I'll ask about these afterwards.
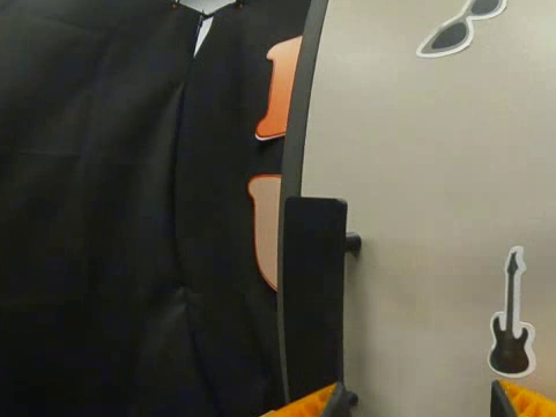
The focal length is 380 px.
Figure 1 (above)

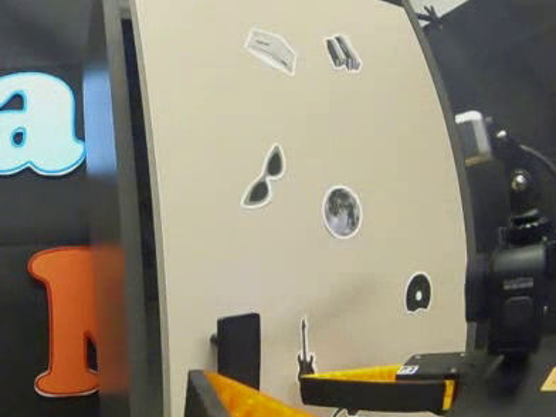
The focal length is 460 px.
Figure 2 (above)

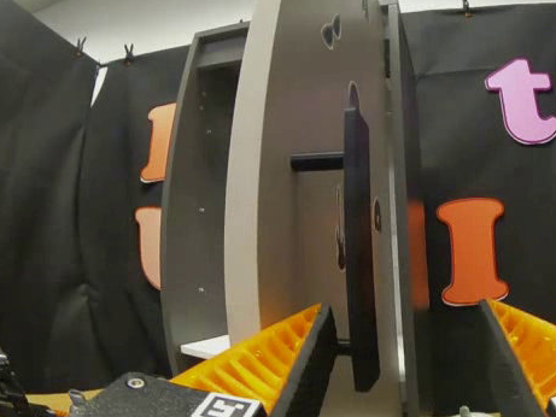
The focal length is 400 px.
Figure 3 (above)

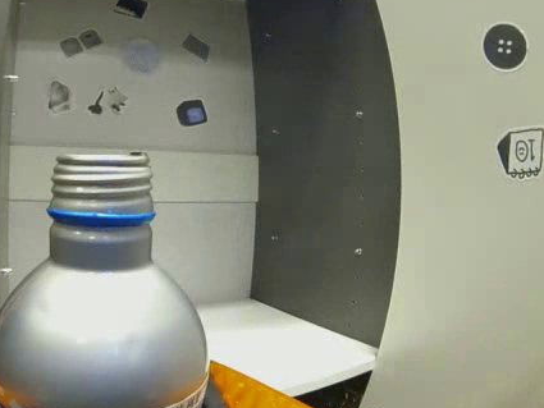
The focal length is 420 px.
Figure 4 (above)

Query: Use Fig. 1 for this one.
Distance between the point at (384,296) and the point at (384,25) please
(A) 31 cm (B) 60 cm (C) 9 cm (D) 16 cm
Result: D
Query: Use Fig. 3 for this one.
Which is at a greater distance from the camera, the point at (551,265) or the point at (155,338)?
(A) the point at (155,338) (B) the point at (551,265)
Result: A
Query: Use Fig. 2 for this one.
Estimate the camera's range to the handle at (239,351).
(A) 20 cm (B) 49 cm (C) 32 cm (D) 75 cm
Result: C
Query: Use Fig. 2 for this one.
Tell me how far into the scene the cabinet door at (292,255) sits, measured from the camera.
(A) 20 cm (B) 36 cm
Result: B
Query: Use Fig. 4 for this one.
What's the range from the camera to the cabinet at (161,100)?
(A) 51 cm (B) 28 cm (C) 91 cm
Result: A
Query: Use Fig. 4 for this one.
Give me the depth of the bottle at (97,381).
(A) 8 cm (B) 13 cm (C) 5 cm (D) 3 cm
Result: A
